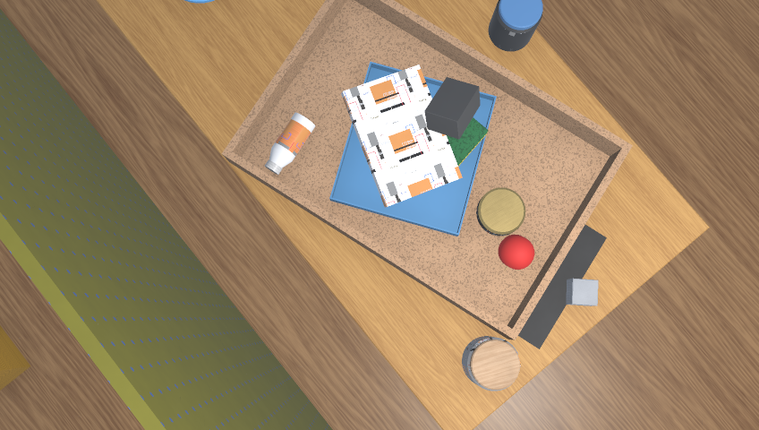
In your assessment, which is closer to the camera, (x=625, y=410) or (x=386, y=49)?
(x=386, y=49)

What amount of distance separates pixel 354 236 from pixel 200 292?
65.3cm

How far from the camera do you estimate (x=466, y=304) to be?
1.329 metres

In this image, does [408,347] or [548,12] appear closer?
[408,347]

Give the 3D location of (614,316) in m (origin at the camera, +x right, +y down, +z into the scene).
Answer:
(0.662, 0.286, 2.194)

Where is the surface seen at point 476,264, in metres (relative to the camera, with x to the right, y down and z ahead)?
(0.176, 0.090, 1.410)

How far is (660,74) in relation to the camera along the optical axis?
2.288 meters

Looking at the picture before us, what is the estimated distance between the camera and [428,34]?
4.638ft

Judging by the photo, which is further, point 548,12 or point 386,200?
point 548,12

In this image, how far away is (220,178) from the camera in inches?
88.23

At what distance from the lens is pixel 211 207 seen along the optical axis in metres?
2.230

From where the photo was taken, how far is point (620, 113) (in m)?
2.272

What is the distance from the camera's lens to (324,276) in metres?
1.409

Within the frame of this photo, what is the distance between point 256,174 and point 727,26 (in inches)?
64.62

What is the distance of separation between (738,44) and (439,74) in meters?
1.295

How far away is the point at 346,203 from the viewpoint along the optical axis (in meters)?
1.402

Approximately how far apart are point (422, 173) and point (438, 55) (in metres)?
0.252
